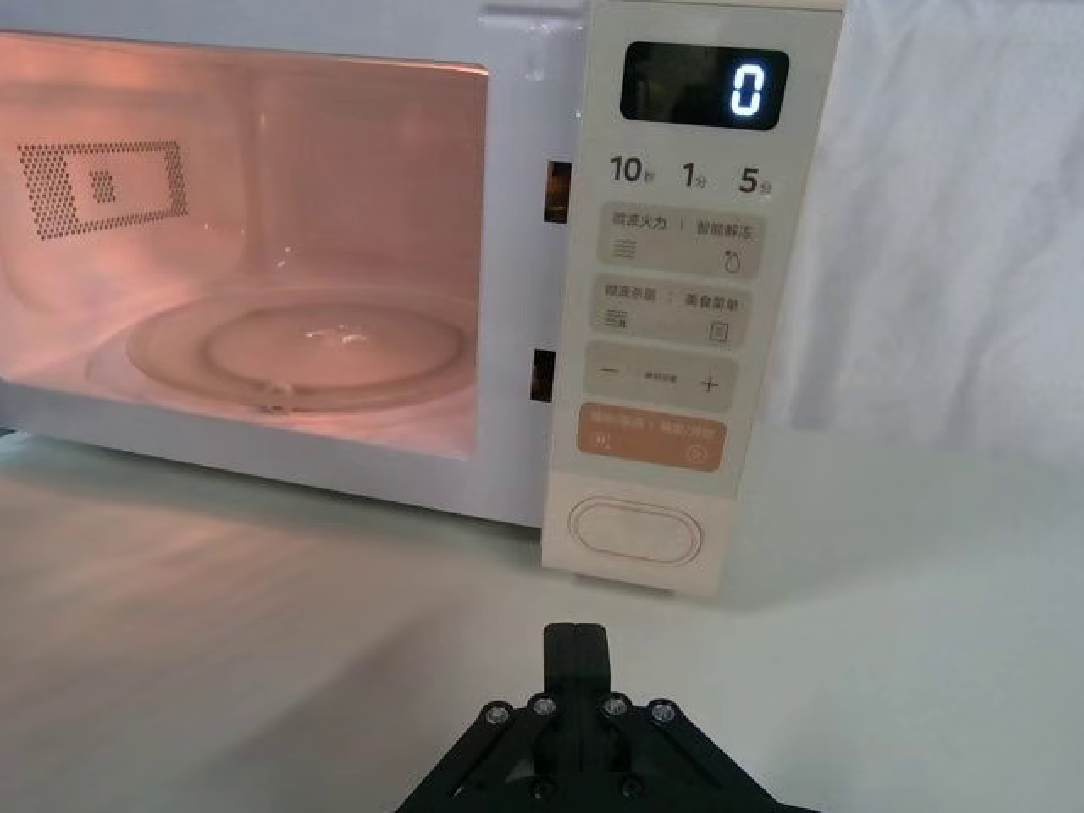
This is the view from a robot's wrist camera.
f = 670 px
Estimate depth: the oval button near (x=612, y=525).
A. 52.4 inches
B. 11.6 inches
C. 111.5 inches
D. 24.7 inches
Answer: B.
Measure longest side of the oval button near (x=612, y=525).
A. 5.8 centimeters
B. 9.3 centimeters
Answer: A.
